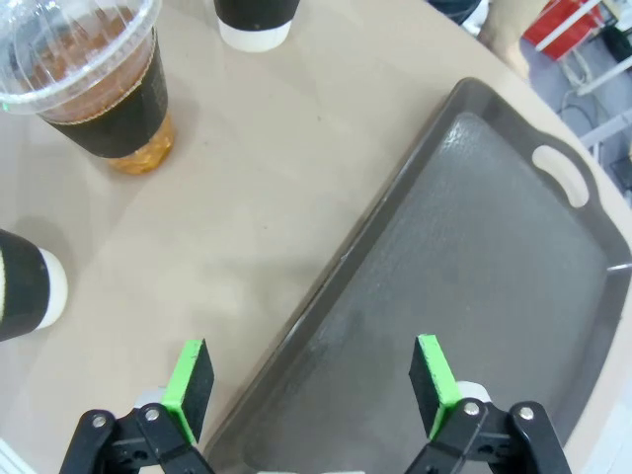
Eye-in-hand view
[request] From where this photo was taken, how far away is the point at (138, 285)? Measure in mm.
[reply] ~231 mm.
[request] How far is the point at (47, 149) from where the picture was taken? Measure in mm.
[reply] ~228 mm.
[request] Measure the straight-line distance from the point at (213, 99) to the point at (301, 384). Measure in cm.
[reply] ~22.4 cm.
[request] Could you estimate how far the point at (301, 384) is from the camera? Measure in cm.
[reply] ~24.0 cm.
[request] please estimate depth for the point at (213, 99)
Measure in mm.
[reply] ~256 mm.
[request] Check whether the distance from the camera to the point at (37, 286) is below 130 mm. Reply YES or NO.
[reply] NO.
